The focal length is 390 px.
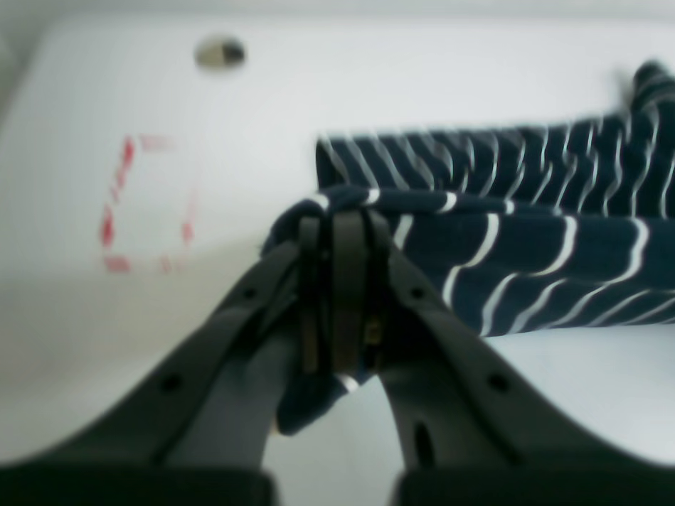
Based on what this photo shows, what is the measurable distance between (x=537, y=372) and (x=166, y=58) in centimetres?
53.6

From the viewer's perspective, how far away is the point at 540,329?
31.7 centimetres

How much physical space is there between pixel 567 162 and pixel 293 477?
0.392 m

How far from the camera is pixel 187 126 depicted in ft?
1.411

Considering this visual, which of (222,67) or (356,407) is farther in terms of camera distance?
(222,67)

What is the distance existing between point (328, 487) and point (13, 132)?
0.487 meters

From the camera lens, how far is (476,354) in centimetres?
6.8

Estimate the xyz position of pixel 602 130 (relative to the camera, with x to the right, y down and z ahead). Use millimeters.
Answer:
(290, -134, 419)

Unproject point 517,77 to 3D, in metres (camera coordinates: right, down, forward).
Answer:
(0.216, -0.210, 0.462)

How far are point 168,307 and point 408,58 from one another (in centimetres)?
39.9

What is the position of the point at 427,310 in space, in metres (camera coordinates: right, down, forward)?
(0.019, 0.012, 0.080)

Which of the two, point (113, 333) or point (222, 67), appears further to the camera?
point (222, 67)

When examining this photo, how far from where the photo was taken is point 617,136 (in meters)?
0.413

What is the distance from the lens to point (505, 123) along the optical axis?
42.9cm

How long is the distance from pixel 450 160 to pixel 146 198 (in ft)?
0.995

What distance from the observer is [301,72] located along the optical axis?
47.1 centimetres

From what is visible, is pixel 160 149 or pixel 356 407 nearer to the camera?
pixel 356 407

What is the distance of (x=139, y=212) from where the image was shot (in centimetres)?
37.7

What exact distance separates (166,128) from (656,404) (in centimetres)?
52.6

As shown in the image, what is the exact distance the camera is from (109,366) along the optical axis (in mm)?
310

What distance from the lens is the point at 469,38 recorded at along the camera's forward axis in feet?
1.629
